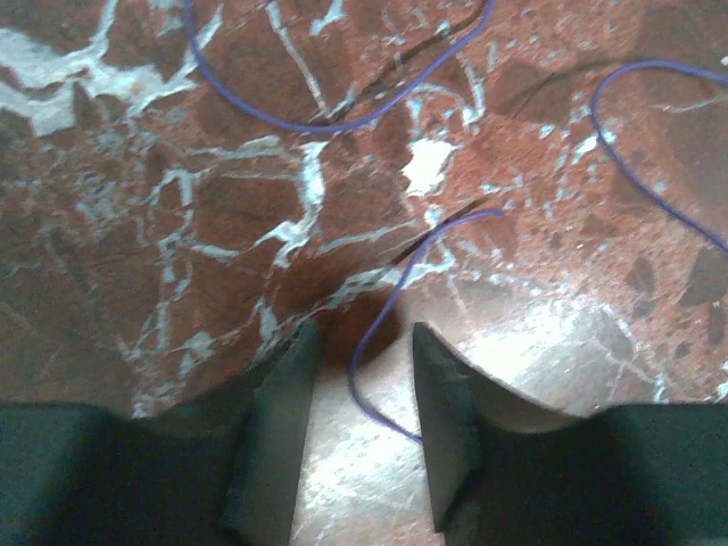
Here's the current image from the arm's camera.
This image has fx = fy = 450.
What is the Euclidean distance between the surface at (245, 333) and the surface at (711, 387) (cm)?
They're about 19.4 cm apart.

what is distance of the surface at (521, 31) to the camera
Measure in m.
Depth: 0.150 m.

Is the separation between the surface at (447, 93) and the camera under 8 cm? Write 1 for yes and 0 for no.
0

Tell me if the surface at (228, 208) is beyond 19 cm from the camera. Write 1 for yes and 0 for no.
0

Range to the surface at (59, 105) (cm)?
12.7 cm from the camera.

